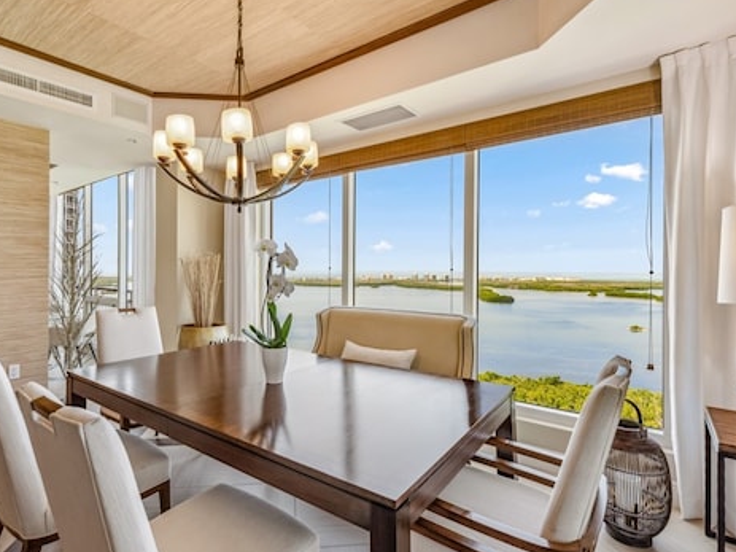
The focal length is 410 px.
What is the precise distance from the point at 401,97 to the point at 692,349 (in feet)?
7.10

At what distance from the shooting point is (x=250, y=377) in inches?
76.6

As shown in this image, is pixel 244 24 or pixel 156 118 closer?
pixel 244 24

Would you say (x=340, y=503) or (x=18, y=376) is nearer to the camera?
(x=340, y=503)

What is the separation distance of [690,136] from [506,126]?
1.00 m

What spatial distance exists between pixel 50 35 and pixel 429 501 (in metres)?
3.31

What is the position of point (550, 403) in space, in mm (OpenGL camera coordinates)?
(1218, -856, -2913)

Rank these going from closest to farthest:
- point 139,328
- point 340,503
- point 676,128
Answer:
point 340,503, point 676,128, point 139,328

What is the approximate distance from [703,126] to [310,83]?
242 cm

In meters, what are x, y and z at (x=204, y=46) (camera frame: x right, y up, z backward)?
(-1.11, 1.54, -2.62)

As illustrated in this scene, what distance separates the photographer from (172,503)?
217 centimetres

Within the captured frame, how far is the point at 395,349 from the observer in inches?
105

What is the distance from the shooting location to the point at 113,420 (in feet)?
7.40

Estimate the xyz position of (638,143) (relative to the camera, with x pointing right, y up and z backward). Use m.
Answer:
(1.60, 0.80, -2.59)

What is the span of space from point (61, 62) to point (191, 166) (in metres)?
1.76

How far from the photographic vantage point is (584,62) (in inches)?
91.8

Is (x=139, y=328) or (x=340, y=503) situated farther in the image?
(x=139, y=328)

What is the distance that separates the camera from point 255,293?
13.8 ft

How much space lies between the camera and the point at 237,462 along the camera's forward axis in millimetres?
1251

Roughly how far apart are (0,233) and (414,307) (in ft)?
10.8

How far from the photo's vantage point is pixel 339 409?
1.55 meters

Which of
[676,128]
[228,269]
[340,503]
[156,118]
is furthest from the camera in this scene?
[228,269]

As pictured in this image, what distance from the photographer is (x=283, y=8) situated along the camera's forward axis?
2.27m
